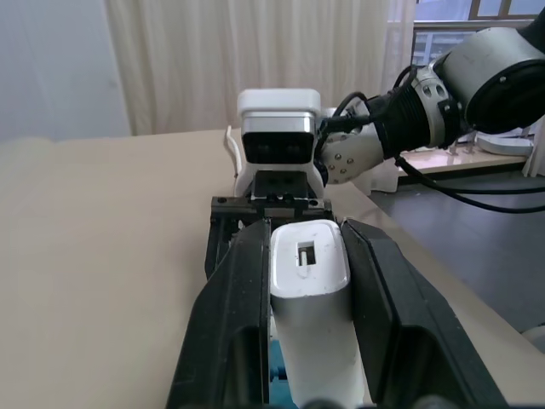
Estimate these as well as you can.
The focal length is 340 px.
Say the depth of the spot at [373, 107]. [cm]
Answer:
29.1 cm
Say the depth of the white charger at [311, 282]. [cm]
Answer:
8.4 cm
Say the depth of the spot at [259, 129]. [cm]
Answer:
18.8 cm
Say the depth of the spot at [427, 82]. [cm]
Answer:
27.2 cm
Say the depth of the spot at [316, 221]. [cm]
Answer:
10.7 cm
